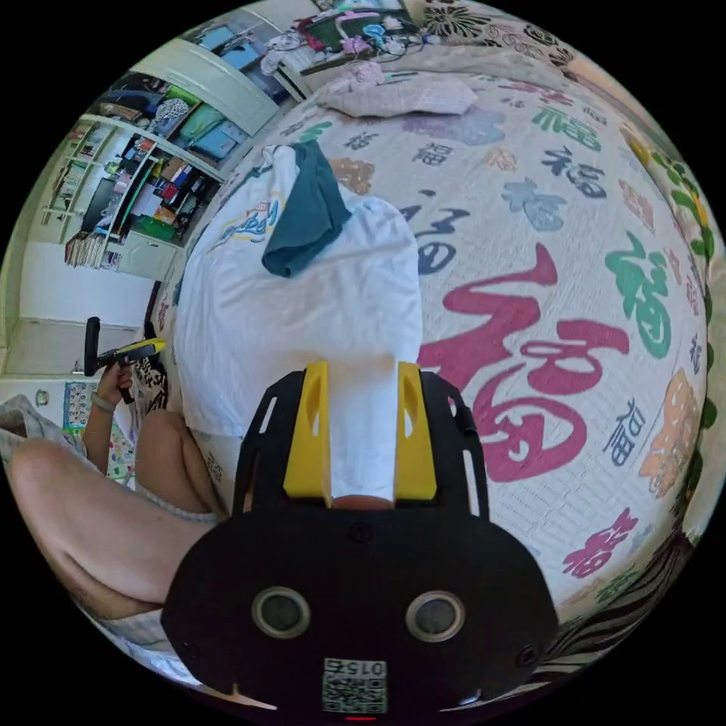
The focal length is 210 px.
Question: Can you tell how much farther the camera is from pixel column 185, row 386 than from pixel column 380, row 193 in centimetres?
Answer: It's 17.7 centimeters deeper.

Question: Which one's nearer, pixel column 286, row 198 or pixel column 479, row 361?
Answer: Pixel column 479, row 361 is nearer.

Question: Which one is less deep in the scene, pixel column 544, row 380 or pixel column 333, row 201?
Answer: Pixel column 544, row 380 is the nearer one.

Question: i need the depth for pixel column 508, row 259
Give it in centimetres.
Answer: Maybe 17.7 centimeters.

